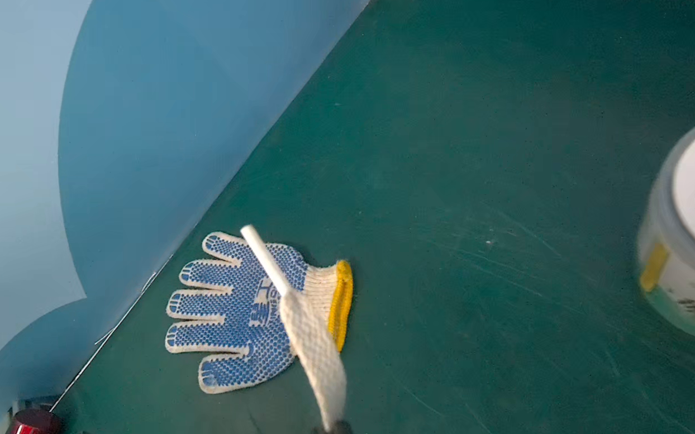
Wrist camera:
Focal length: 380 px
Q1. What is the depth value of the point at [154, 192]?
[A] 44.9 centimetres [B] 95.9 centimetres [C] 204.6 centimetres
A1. A

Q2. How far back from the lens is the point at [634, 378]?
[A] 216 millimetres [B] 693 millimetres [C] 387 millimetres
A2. A

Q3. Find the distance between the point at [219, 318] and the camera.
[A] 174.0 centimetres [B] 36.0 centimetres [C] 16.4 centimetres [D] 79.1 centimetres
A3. B

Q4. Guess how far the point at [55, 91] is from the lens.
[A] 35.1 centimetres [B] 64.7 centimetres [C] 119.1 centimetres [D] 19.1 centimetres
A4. A

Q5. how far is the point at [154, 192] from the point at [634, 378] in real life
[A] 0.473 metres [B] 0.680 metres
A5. A

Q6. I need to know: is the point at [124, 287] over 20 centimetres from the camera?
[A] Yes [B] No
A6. A

